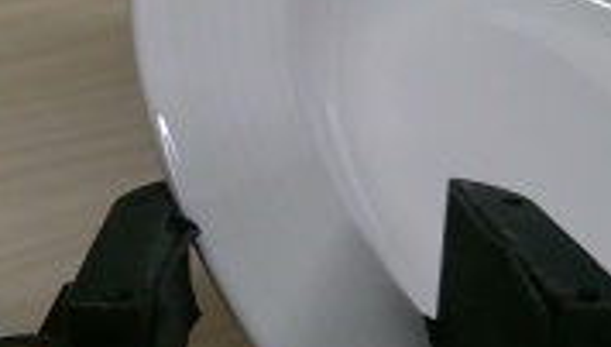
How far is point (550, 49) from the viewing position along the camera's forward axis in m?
0.191

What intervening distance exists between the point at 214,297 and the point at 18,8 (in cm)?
12.7

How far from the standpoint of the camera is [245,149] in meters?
0.100

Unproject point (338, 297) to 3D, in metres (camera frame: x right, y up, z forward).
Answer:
(0.004, -0.016, 0.096)

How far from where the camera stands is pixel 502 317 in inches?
3.25

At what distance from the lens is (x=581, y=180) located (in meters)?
0.178

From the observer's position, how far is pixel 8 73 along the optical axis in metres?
0.244

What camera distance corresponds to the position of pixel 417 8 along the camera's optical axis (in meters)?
0.175

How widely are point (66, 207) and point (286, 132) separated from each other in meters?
0.139

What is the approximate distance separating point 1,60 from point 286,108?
0.561ft

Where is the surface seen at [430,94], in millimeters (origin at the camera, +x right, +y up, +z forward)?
(27, 17, 168)

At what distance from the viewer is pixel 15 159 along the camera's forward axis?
22.7 cm

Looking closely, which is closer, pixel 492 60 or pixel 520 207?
pixel 520 207

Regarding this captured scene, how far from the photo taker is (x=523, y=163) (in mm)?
172

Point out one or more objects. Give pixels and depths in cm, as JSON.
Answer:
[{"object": "plate", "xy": [489, 49], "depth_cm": 18.2}]

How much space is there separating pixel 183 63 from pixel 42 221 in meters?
0.136

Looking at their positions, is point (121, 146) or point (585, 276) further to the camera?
point (121, 146)

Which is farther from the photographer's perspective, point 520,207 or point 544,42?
point 544,42
